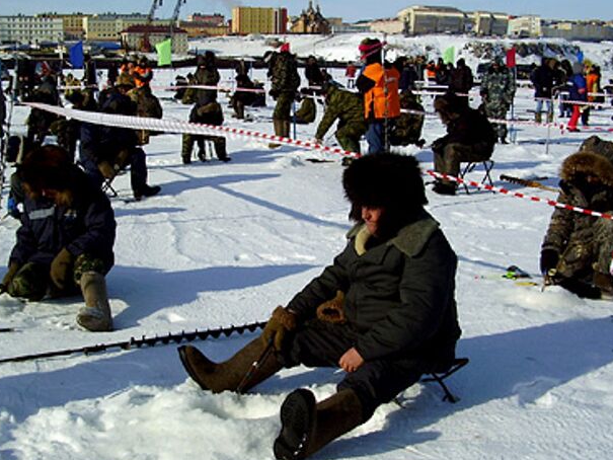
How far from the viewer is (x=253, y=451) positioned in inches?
117

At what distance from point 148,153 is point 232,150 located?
1.43 metres

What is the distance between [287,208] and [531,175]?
14.5 ft

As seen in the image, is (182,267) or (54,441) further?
(182,267)

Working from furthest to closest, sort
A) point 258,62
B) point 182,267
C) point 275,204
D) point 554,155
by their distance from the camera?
1. point 258,62
2. point 554,155
3. point 275,204
4. point 182,267

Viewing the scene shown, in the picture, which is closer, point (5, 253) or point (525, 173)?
point (5, 253)

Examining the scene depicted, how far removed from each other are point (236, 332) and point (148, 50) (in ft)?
171

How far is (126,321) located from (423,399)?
2.06 metres

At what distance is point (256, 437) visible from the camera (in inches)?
119

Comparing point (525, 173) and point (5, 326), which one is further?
point (525, 173)

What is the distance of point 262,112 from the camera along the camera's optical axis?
68.3ft

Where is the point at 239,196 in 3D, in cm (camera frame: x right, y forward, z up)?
(-80, 928, 41)

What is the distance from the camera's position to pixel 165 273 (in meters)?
6.05

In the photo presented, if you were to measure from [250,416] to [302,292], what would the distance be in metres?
0.63

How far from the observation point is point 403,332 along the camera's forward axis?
124 inches

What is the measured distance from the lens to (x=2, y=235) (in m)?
7.12

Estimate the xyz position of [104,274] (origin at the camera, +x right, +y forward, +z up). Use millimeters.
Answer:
(-1295, 4942, -283)

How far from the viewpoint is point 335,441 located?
10.3 feet

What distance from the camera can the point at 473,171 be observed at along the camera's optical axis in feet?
38.1

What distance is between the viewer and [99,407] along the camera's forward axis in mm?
3320

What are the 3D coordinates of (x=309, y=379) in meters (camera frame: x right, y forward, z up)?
(0.01, 3.77, -0.72)

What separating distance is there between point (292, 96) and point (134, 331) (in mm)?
9924

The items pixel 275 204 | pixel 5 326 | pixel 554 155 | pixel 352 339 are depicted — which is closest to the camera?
pixel 352 339
